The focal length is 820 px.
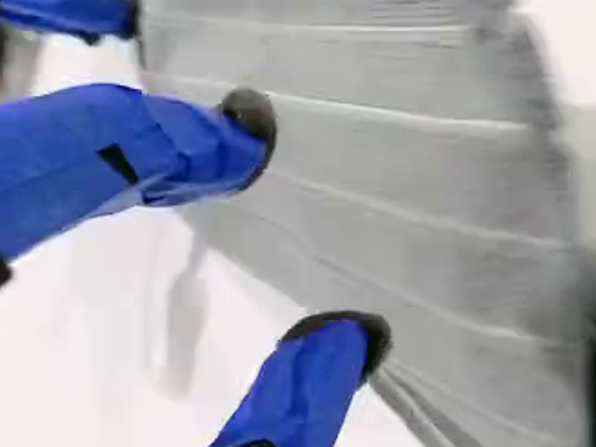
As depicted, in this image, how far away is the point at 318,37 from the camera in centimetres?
37.1

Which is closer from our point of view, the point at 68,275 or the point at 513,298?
the point at 513,298

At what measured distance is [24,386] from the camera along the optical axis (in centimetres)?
66.2

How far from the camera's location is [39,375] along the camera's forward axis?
0.64 metres

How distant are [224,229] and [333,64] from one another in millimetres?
118

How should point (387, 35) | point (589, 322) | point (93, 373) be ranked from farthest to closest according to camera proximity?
point (93, 373), point (387, 35), point (589, 322)

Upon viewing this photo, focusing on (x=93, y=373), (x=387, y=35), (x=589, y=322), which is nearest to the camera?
(x=589, y=322)

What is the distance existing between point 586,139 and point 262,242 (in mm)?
190

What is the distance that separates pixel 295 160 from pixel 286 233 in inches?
1.31

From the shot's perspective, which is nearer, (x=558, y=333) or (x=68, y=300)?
(x=558, y=333)

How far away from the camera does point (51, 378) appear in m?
0.62

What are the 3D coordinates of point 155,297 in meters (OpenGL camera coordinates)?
(-0.082, -0.043, -0.496)

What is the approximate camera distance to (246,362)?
1.314 feet

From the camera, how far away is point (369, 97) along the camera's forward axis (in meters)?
0.33

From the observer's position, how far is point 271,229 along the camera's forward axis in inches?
15.30

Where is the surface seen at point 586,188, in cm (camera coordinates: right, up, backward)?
(8.6, 1.1, -23.7)

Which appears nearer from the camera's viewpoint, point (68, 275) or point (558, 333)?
point (558, 333)

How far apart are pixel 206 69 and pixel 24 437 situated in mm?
339

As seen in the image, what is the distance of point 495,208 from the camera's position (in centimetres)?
24.9

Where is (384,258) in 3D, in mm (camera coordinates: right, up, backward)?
(32, -13, -305)

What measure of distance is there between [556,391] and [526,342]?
0.055 feet

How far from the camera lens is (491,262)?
24.7 centimetres
